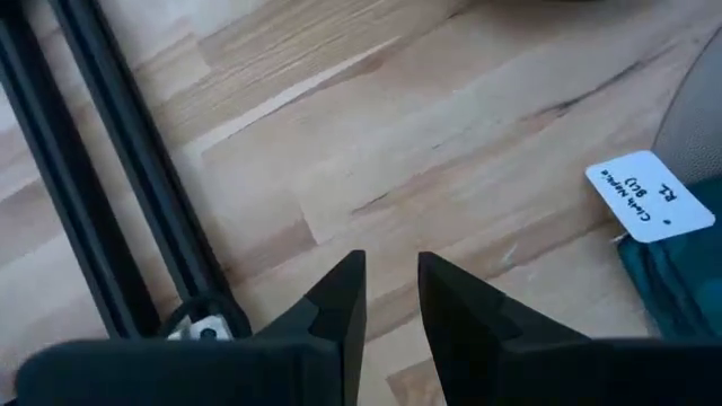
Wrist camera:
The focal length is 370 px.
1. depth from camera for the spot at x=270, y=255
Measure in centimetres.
Around 22.8 centimetres.
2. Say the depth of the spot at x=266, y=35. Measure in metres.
It's 0.230 metres away.
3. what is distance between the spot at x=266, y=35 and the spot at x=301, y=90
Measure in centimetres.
They're about 4.4 centimetres apart.
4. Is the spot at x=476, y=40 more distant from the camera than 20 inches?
no
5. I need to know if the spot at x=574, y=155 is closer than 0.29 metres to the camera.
yes
